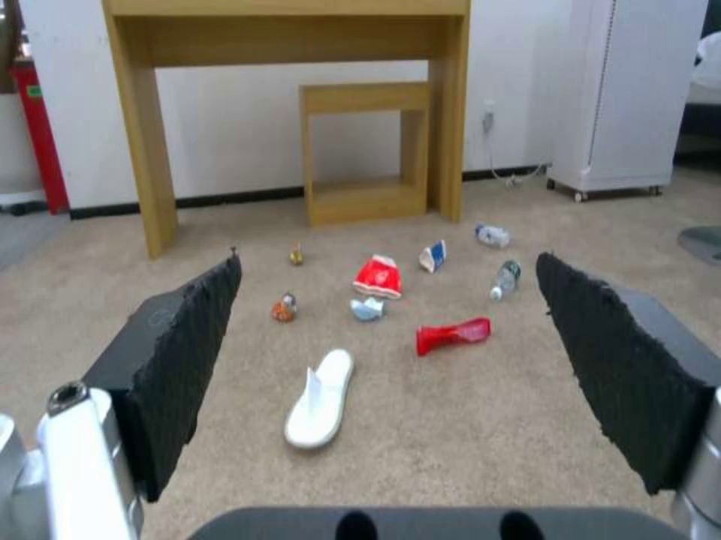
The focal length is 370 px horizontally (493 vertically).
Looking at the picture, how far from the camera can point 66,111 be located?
1.755 m

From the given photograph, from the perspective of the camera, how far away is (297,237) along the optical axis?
1595mm

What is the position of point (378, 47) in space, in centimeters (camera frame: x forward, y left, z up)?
(174.5, -7.9, 81.2)

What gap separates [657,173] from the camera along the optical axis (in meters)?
1.901

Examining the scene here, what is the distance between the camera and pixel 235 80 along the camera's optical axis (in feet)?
6.228

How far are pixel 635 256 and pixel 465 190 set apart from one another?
93.7 cm

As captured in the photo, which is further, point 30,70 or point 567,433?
point 30,70

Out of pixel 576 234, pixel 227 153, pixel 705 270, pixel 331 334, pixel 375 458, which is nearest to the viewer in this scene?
pixel 375 458

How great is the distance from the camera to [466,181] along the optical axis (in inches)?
91.48

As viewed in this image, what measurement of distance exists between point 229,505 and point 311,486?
0.138 meters

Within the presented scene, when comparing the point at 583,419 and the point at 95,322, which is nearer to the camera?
the point at 583,419

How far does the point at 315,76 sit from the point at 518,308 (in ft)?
4.786

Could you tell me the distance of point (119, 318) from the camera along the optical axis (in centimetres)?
108.8

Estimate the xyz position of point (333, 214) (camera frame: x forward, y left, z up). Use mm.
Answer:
(1705, 133, 193)

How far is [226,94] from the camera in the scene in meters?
1.905

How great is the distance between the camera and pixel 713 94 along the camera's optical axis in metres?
2.216

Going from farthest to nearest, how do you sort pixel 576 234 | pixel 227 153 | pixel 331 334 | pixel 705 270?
pixel 227 153 → pixel 576 234 → pixel 705 270 → pixel 331 334

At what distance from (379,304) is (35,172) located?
2133mm

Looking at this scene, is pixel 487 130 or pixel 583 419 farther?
pixel 487 130

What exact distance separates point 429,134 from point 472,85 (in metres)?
0.563

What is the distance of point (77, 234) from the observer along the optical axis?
170.5 centimetres

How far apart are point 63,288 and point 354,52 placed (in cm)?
140.6

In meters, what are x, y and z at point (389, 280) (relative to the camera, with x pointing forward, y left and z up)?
(1.156, -0.088, -0.028)
